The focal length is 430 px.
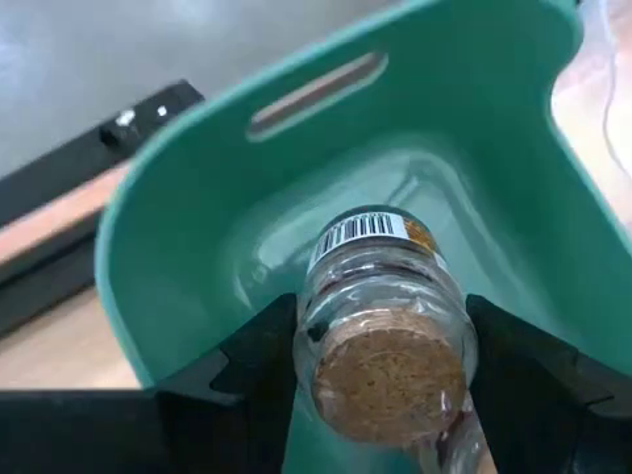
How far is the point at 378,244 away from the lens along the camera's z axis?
0.334 feet

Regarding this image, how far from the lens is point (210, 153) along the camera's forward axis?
4.59 inches

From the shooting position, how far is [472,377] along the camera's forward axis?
0.291 ft

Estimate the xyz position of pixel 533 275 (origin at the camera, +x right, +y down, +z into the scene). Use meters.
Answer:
(0.094, 0.017, 0.180)

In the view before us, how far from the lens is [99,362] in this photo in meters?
0.170

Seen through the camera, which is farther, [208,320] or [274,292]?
[274,292]

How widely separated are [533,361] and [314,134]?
10.2cm

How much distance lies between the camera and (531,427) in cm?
6.8

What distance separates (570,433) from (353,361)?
37mm

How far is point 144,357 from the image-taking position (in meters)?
0.095

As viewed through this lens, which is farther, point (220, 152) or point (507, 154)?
point (507, 154)

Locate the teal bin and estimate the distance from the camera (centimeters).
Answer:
(233, 198), 14.9 centimeters

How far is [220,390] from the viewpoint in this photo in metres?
0.061

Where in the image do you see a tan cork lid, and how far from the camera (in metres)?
(385, 375), 0.081 metres

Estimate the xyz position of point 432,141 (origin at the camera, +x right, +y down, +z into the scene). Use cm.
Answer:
(5.1, -4.1, 18.3)

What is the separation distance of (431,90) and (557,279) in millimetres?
93

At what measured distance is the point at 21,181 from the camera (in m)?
0.172

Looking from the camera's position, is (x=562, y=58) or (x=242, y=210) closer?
(x=562, y=58)

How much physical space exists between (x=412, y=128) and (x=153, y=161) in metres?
0.115
